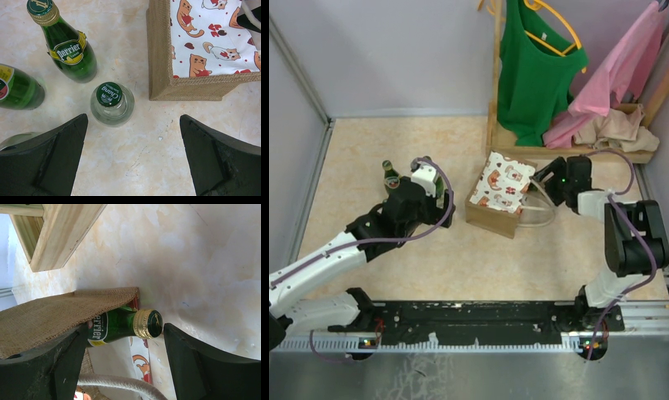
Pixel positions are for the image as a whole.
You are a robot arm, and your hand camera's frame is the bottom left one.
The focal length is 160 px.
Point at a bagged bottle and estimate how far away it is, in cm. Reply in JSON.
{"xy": [118, 326], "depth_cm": 16.3}
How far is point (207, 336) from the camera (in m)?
0.140
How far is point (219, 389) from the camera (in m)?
0.062
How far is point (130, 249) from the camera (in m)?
0.173
